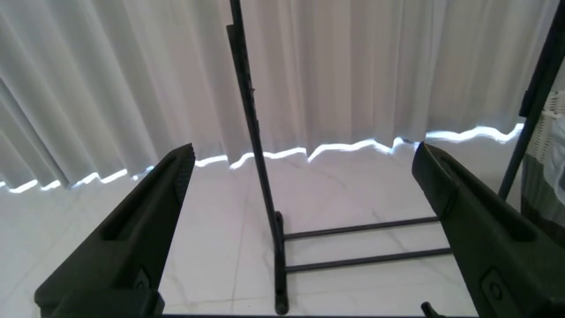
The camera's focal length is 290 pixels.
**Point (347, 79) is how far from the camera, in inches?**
53.9 inches

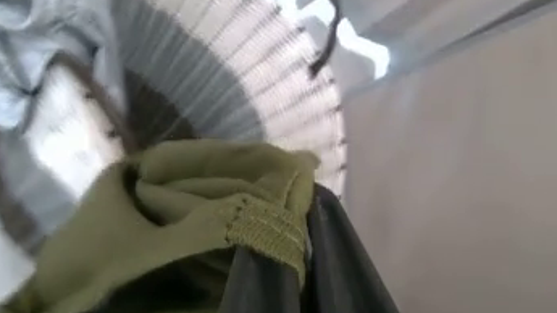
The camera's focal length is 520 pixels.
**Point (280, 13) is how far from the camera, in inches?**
27.5 inches

